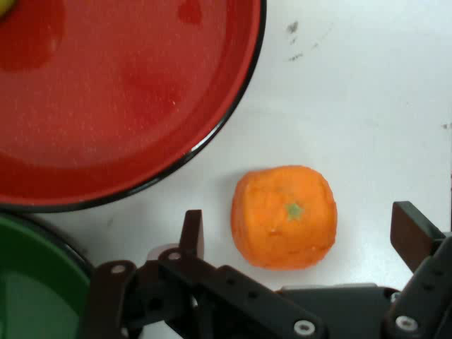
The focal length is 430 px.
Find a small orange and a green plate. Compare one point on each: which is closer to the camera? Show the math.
Small orange: pixel (284, 212), depth ≈ 21.1 cm
Green plate: pixel (44, 275), depth ≈ 23.8 cm
Comparison: 21.1 < 23.8
Closer to the camera: small orange
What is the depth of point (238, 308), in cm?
10.2
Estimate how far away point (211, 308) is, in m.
0.114
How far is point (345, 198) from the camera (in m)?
0.261
